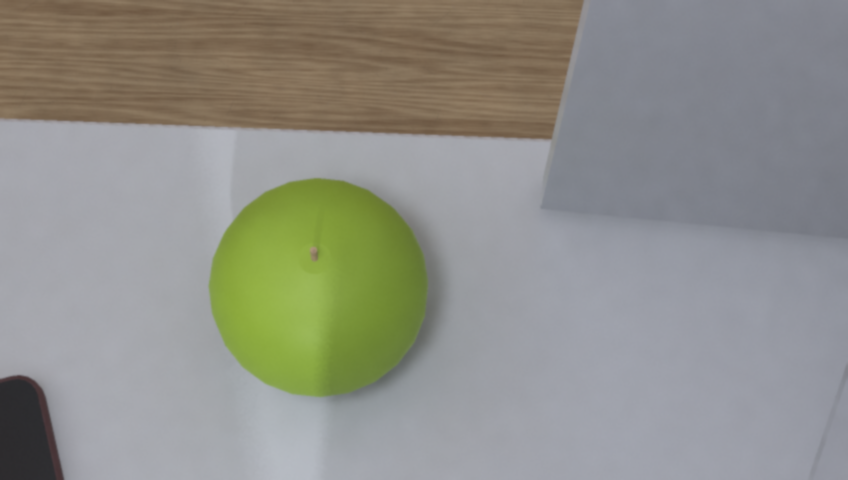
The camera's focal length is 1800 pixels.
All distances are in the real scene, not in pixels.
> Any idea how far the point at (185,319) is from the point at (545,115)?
2.4 ft
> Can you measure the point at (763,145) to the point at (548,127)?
2.5 ft
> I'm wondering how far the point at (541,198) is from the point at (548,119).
2.3 ft
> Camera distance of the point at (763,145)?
2.1 ft
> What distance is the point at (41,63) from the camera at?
4.7 ft
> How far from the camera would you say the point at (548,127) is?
4.7 ft
